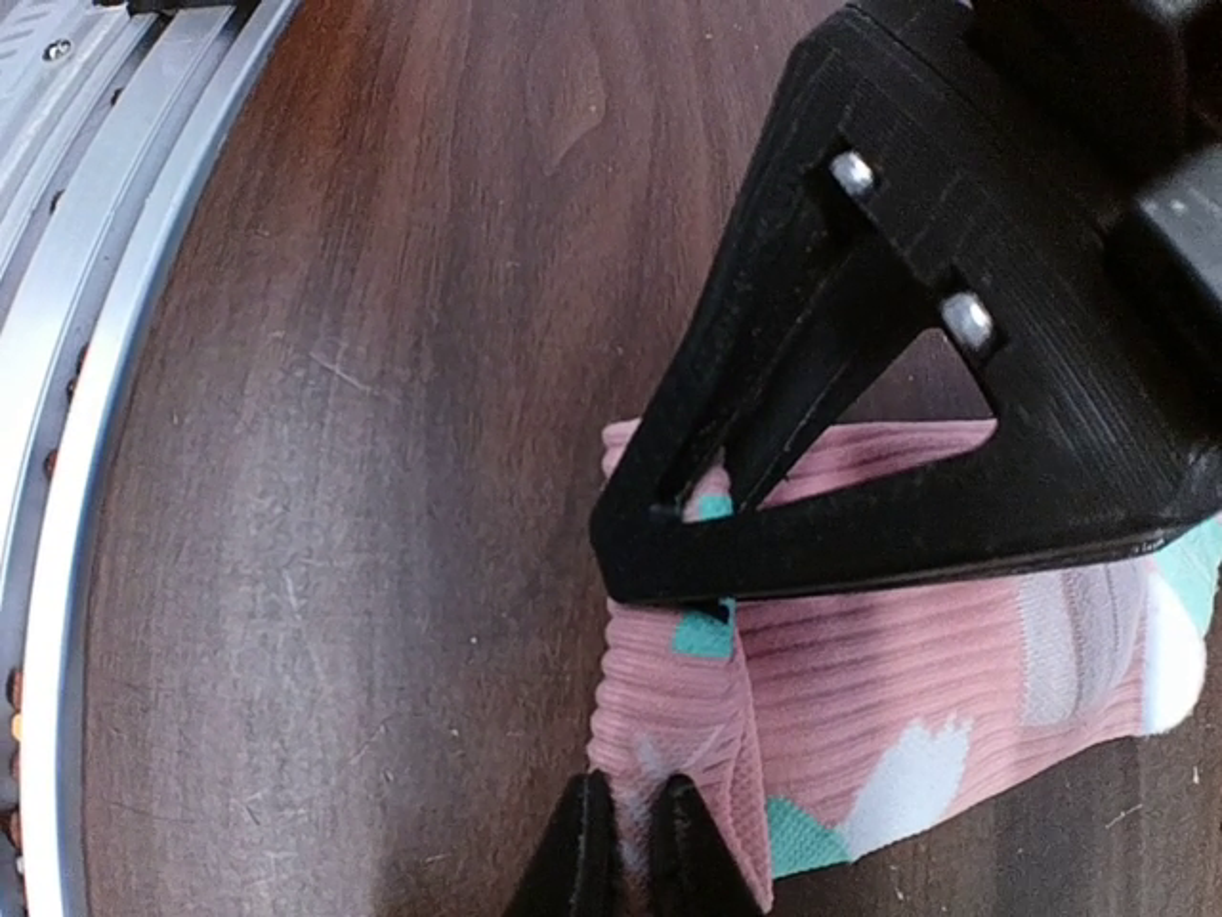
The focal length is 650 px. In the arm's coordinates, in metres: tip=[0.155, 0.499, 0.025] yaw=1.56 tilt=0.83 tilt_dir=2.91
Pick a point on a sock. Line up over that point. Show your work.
Sock: pixel (837, 725)
Spot straight below the gripper: (631, 801)
Error right in the picture ~ 0.038 m
Error up in the picture ~ 0.010 m
Picture right, in the arm's axes = (cos(yaw), sin(yaw)) = (cos(1.56), sin(1.56)) = (0.011, 1.000)
Picture up, in the arm's axes = (-sin(yaw), cos(yaw)) = (-1.000, 0.011)
Move = error right * picture right + error up * picture up = 0.038 * (0.011, 1.000) + 0.010 * (-1.000, 0.011) = (-0.010, 0.038) m
Goal = tip + move = (0.155, 0.499) + (-0.010, 0.038) = (0.145, 0.537) m
Length of the move = sqrt((-0.010)**2 + 0.038**2) = 0.039 m
Lined up to begin with (within 0.02 m)? 0.039 >= 0.02, so no
